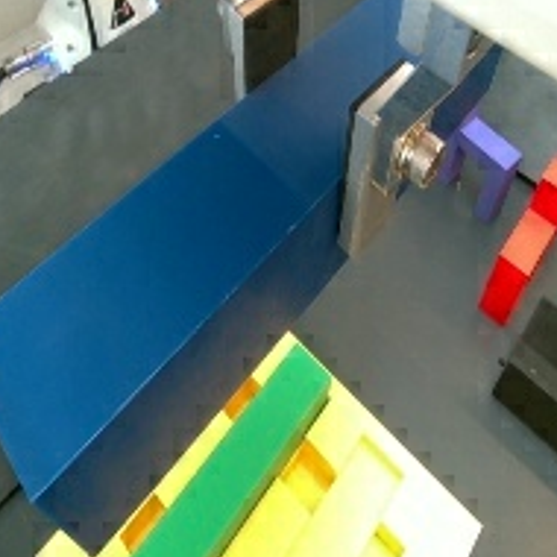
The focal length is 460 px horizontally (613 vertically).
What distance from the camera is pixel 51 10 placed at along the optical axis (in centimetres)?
55.7

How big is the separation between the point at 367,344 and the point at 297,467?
135 millimetres

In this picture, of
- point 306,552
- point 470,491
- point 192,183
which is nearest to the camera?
point 192,183

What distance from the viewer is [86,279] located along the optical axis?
0.388 ft

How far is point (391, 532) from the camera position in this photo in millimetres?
334

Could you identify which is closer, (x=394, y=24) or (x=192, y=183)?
(x=192, y=183)

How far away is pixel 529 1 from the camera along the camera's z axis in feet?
0.20

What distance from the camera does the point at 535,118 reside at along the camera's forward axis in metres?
0.57

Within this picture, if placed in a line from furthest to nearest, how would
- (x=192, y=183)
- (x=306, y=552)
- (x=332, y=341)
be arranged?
(x=332, y=341) > (x=306, y=552) > (x=192, y=183)

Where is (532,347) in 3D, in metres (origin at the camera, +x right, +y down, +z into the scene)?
(0.254, 0.052, 0.455)

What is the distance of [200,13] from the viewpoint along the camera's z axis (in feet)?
1.60

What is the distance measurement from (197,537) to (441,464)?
0.736 feet

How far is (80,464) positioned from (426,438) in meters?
0.38

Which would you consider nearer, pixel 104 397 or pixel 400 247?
pixel 104 397

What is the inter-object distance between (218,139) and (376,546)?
29.7 cm

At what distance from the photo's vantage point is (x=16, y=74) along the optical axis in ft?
1.95

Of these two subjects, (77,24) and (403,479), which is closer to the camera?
(403,479)

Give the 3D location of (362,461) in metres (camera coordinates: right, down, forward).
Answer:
(0.066, 0.109, 0.365)

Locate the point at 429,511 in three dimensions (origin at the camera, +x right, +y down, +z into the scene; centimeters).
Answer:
(11.2, 12.9, 33.9)

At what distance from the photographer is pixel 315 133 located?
144mm

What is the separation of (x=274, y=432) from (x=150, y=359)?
24.5 cm

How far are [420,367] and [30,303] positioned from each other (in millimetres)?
402

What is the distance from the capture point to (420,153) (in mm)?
117
